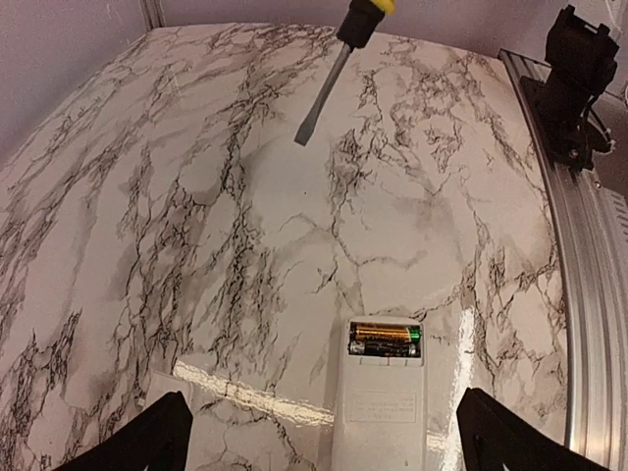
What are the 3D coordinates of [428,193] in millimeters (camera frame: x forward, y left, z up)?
(280, -95, 43)

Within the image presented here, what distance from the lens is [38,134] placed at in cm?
36.1

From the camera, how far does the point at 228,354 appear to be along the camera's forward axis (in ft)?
0.674

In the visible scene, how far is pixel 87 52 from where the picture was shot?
0.449 metres

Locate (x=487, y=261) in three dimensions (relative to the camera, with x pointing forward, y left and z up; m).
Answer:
(0.242, -0.134, -0.015)

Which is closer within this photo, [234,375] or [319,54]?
[234,375]

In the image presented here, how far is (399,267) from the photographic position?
240mm

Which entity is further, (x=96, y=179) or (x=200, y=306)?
(x=96, y=179)

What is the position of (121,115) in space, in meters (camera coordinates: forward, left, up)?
(0.363, 0.263, 0.168)

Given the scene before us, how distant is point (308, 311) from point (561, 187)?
0.970 ft

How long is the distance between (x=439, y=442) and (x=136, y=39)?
0.832 metres

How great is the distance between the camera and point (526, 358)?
19.8 cm

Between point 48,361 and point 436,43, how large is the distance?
664 millimetres

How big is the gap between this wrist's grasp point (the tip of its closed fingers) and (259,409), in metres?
0.112

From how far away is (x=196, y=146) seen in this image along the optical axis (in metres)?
0.318

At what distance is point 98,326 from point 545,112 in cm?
53.4

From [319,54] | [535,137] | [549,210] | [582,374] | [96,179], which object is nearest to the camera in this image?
[582,374]

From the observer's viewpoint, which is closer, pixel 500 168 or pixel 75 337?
pixel 75 337

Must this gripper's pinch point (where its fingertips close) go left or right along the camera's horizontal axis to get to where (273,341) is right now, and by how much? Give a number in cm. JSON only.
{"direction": "left", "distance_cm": 3.2}

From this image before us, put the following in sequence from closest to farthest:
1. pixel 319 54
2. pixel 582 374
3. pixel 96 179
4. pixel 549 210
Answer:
pixel 582 374
pixel 549 210
pixel 96 179
pixel 319 54

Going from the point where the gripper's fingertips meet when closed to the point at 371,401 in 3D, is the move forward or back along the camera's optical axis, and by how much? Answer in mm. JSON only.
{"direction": "forward", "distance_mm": 80}

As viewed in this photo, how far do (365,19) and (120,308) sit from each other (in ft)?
0.810

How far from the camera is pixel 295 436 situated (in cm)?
17.7

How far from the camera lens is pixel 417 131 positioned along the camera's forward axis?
0.328 m

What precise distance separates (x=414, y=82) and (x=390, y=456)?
16.14 inches

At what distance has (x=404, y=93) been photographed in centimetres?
37.0

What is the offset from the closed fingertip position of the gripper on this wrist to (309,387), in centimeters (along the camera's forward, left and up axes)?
(10.1, 0.8, -3.7)
